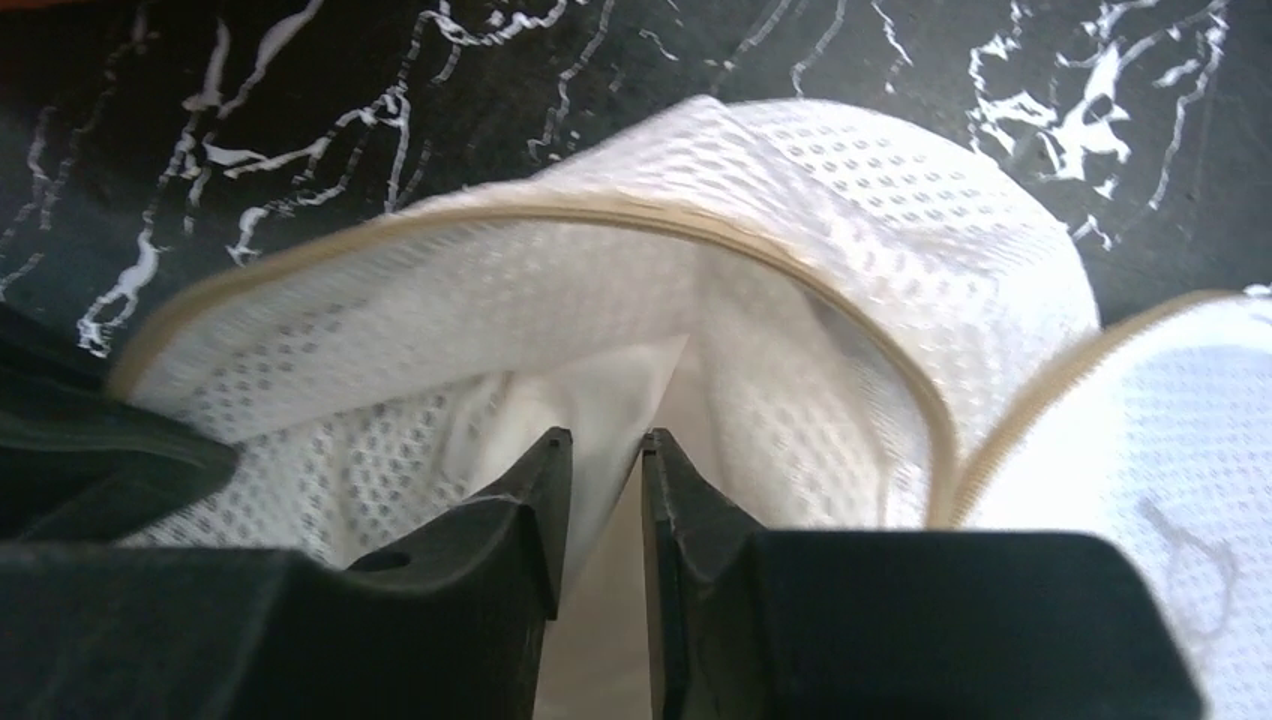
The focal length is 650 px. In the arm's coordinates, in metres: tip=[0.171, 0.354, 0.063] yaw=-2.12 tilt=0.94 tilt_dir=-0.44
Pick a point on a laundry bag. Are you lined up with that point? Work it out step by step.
Laundry bag: pixel (779, 284)
Spot straight below the gripper: (611, 440)
Offset right in the image ≈ 0.041 m
Offset up in the image ≈ 0.037 m
Image right, in the arm's axes = (cos(yaw), sin(yaw)) = (cos(-2.12), sin(-2.12)) = (-0.522, -0.853)
Image up, in the arm's axes = (-sin(yaw), cos(yaw)) = (0.853, -0.522)
Move = offset right * image right + offset up * image up = 0.041 * (-0.522, -0.853) + 0.037 * (0.853, -0.522) = (0.010, -0.054) m
Goal = tip + move = (0.171, 0.354) + (0.010, -0.054) = (0.181, 0.300) m
Length of the move = sqrt(0.010^2 + (-0.054)^2) = 0.055 m
Lined up (within 0.02 m)? 0.055 >= 0.02, so no
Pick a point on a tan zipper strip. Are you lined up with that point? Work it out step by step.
Tan zipper strip: pixel (1062, 378)
Spot straight below the gripper: (611, 440)
Offset right in the image ≈ 0.114 m
Offset up in the image ≈ 0.015 m
Image right, in the arm's axes = (cos(yaw), sin(yaw)) = (cos(-2.12), sin(-2.12)) = (-0.522, -0.853)
Image up, in the arm's axes = (-sin(yaw), cos(yaw)) = (0.853, -0.522)
Move = offset right * image right + offset up * image up = 0.114 * (-0.522, -0.853) + 0.015 * (0.853, -0.522) = (-0.047, -0.105) m
Goal = tip + move = (0.171, 0.354) + (-0.047, -0.105) = (0.124, 0.249) m
Length of the move = sqrt((-0.047)^2 + (-0.105)^2) = 0.115 m
Lined up (within 0.02 m)? 0.115 >= 0.02, so no
